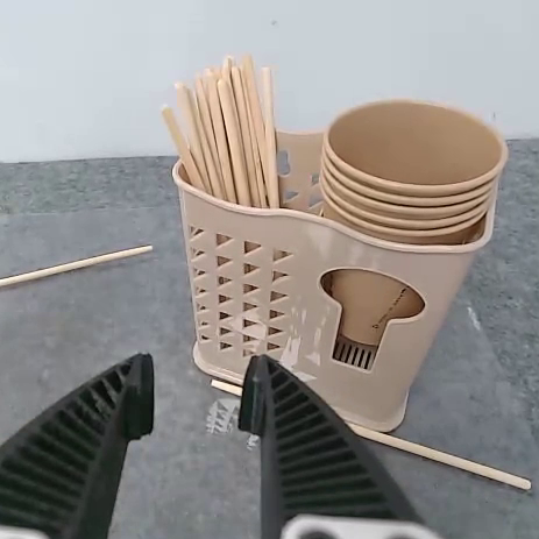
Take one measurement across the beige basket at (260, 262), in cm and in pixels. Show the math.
Physical span ≈ 13.6 cm
Opposite edges: (183, 220), (441, 325)
Apparent span = √((441 − 183)² + (325 − 220)²) = 279 px
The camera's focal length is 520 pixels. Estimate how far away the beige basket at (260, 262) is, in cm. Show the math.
Depth = focal length × physical span / apparent span = 520 × 13.6 / 279 = 25.3 cm
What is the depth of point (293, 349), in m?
0.306
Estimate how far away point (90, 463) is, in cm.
9.0
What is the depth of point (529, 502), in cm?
29.3
